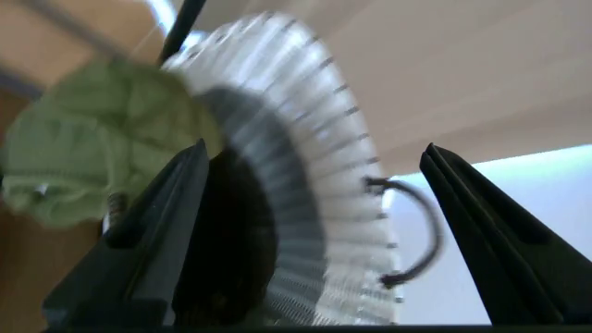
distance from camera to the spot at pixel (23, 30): 21 in.
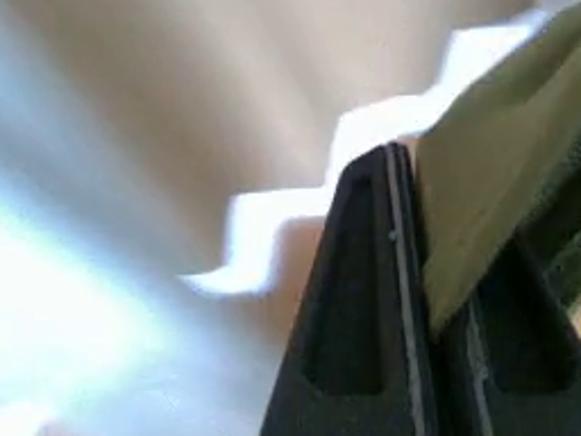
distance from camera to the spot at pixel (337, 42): 29 in.
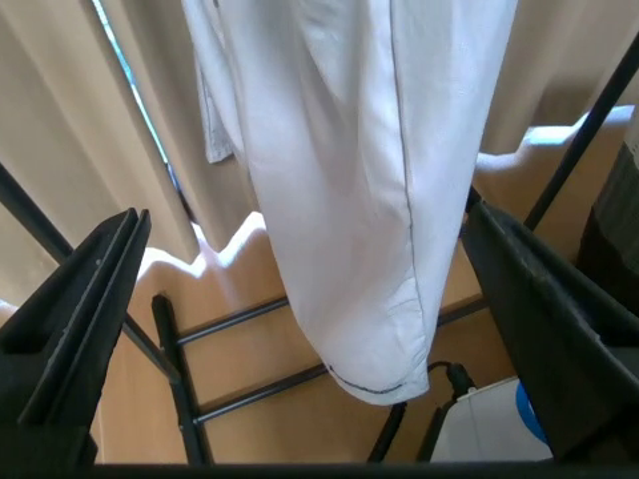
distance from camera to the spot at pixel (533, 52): 30 in.
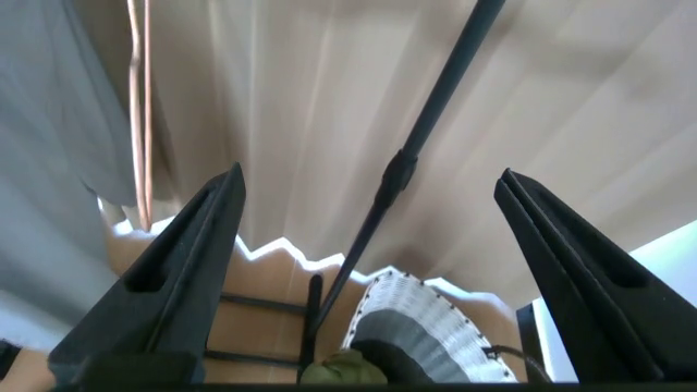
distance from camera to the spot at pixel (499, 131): 26 in.
